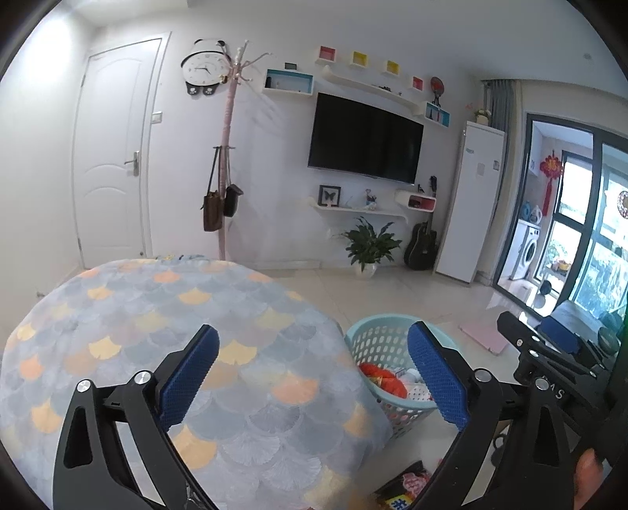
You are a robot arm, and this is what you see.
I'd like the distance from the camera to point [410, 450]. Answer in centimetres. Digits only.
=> 40.4
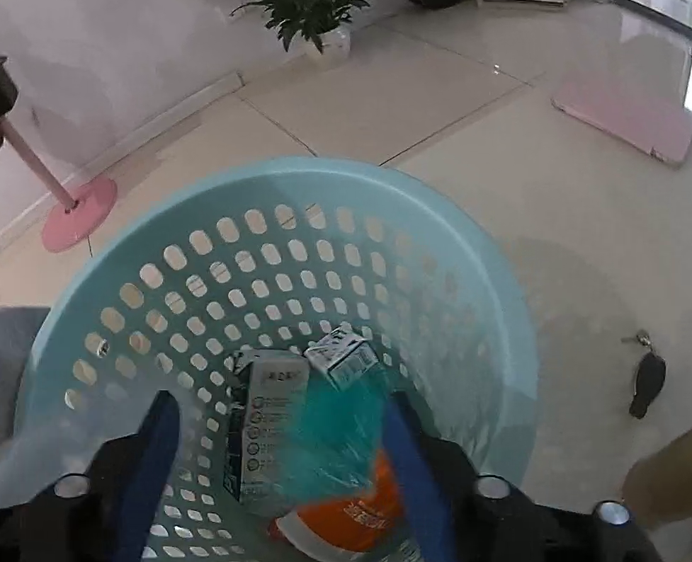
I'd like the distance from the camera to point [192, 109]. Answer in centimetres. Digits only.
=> 166.9
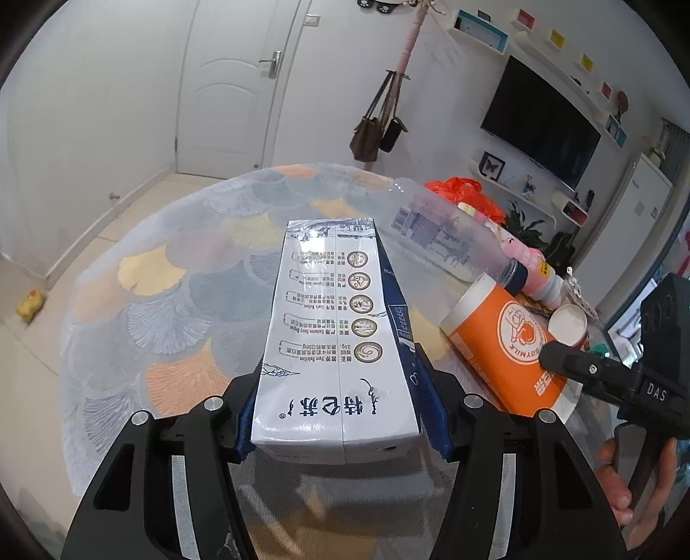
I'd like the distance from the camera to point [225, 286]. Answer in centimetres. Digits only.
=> 17.5
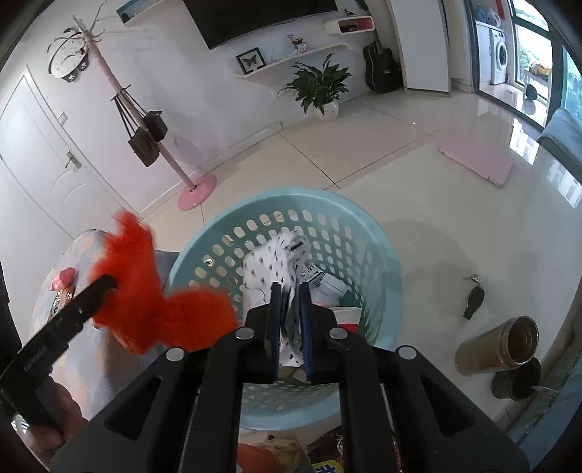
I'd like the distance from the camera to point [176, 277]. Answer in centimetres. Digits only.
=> 25.4
